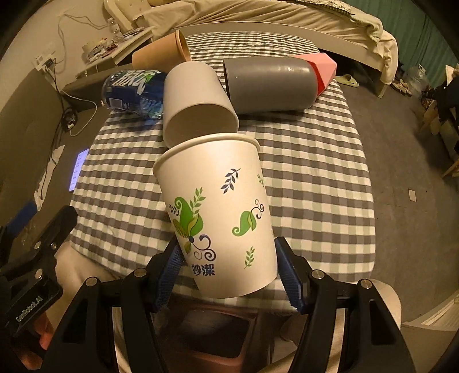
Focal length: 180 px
How wide does the hand have to open to take the printed paper cup? A rough figure will do.
Answer: ~5 cm
The grey flask — depth? A rough figure will do.
Answer: ~15 cm
closest to cam between the checked tabletop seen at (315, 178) and the printed paper cup?
Answer: the printed paper cup
Tell me the distance between the checked tabletop and the printed paper cup seen at (221, 218). A rough figure will do.
Answer: ~13 cm
